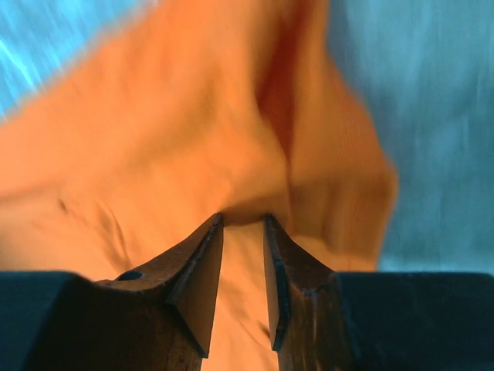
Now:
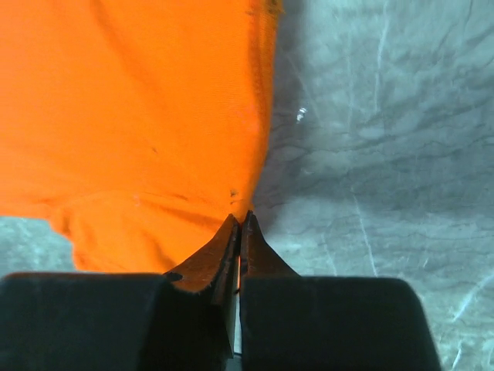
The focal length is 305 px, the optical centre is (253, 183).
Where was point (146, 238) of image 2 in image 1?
out of view
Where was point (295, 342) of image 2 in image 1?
on the gripper
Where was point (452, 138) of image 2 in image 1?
out of view
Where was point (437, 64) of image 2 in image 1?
out of view
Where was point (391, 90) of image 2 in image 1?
out of view
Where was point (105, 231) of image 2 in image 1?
out of view
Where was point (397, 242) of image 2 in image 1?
out of view
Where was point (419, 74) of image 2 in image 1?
out of view
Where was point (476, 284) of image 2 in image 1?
out of view
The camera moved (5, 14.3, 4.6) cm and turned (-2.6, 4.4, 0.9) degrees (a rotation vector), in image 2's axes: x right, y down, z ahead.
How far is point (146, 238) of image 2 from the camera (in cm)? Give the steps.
Match in image 1: out of view, so can't triangulate
Depth by eye ≈ 22.9 cm
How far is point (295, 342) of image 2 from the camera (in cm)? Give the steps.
Match in image 1: it moves with the camera, so can't triangulate
Depth by eye ≈ 3.0 cm
